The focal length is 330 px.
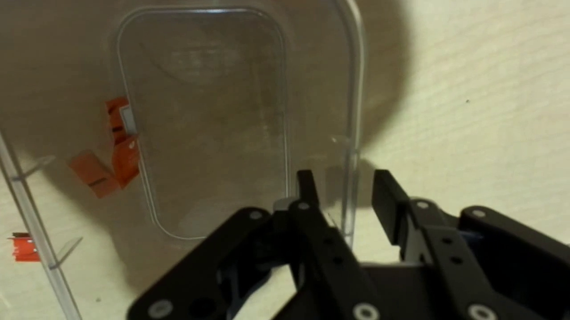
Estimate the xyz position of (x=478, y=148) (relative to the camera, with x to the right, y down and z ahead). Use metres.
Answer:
(0.137, -0.009, 0.234)

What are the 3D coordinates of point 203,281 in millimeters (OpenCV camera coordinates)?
(-22, 32, 88)

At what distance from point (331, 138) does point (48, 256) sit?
0.207 m

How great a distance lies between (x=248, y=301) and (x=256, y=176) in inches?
4.41

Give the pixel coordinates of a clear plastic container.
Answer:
[357,89]

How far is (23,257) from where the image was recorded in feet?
0.724

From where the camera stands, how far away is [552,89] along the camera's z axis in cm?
22.4

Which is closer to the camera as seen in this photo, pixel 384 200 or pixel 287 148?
pixel 384 200

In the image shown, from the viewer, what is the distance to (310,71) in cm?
19.7

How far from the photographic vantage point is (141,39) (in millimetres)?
179

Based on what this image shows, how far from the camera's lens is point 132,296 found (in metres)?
0.247

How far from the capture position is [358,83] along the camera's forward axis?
19.8 cm

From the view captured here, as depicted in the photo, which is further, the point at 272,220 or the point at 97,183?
the point at 97,183

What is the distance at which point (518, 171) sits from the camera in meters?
0.248

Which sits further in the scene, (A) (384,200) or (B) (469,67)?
(B) (469,67)

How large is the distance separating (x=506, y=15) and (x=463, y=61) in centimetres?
3.5

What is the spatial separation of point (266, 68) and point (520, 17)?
16.0cm

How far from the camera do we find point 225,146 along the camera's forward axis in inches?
8.21
